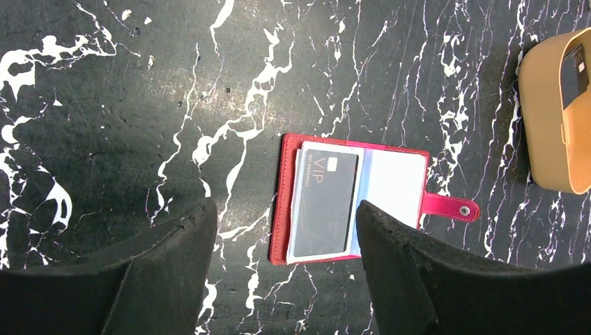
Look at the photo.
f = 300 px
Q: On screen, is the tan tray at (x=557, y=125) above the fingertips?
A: Yes.
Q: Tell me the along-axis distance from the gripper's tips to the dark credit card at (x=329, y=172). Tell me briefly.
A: That'd be 0.071 m.
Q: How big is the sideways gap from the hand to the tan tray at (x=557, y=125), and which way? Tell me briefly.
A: I'd say 0.297 m right.
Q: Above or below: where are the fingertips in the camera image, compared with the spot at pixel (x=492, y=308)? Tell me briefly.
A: The fingertips appear above the spot at pixel (x=492, y=308) in the camera image.
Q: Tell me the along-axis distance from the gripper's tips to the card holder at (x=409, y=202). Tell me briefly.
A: Something like 0.077 m.
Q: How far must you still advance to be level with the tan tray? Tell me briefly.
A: About 0.166 m.
